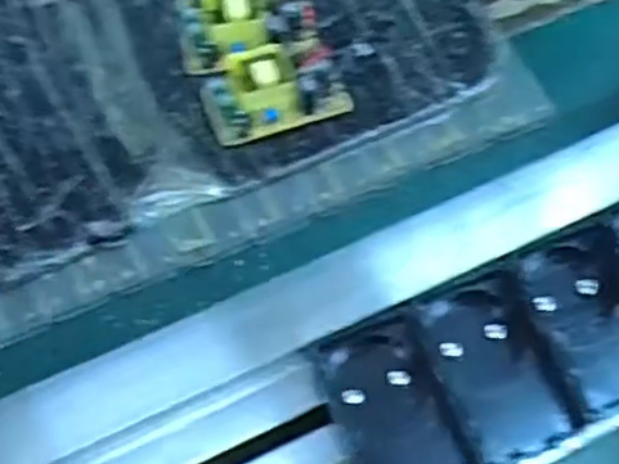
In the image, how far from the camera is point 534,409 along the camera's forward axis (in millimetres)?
308

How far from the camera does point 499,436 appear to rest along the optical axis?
305mm

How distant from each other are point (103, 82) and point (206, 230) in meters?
0.095

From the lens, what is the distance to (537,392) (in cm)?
30.9

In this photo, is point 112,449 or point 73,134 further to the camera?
point 73,134

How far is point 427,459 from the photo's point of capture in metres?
0.299

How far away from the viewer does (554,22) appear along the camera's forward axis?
1.480 feet

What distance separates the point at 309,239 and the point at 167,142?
3.24 inches

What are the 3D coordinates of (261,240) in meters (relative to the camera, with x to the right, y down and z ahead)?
(-0.022, 0.005, 0.387)

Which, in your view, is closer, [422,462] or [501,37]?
[422,462]

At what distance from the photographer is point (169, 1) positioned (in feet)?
1.424

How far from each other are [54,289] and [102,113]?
0.301 ft

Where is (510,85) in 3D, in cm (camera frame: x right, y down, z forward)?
(10.1, -7.2, 41.5)

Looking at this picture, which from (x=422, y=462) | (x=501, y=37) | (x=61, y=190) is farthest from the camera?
(x=501, y=37)

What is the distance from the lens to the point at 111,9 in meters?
0.436

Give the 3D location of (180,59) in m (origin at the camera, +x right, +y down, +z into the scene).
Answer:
(-0.064, -0.084, 0.422)

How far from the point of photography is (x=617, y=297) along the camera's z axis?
12.36 inches

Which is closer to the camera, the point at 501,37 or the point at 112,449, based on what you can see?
the point at 112,449

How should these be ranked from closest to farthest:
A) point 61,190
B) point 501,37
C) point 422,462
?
point 422,462 < point 61,190 < point 501,37

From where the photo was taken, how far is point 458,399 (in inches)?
12.01

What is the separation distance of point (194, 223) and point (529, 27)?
0.211 m

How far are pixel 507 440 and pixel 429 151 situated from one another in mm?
157
